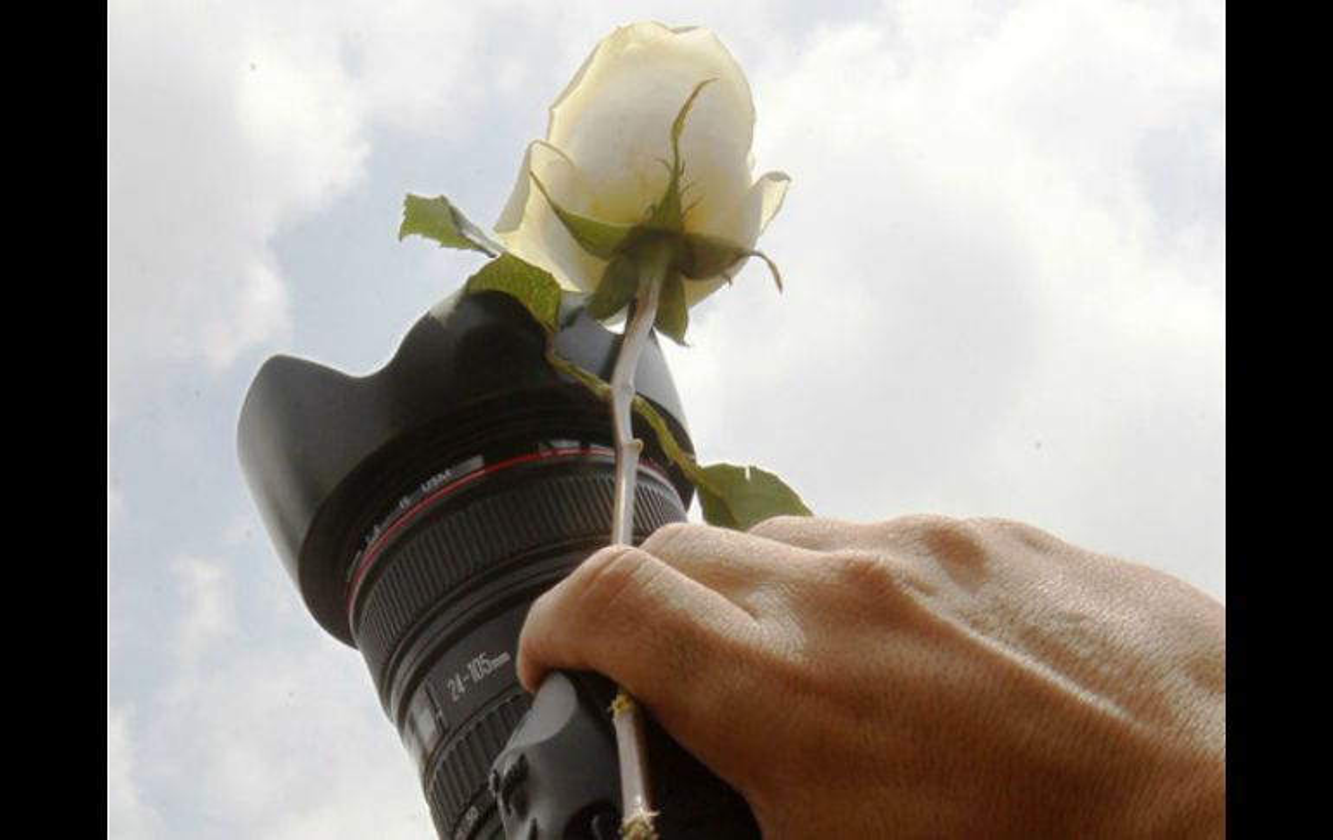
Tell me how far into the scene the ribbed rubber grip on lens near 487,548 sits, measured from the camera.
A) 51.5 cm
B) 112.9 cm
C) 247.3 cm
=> A) 51.5 cm
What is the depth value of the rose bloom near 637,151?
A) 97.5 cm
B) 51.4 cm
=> B) 51.4 cm
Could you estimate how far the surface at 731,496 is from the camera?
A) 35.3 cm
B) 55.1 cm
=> B) 55.1 cm
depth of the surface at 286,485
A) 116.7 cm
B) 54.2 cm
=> B) 54.2 cm
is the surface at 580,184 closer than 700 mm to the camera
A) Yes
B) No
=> A) Yes
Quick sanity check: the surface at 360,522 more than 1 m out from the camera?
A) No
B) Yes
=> A) No
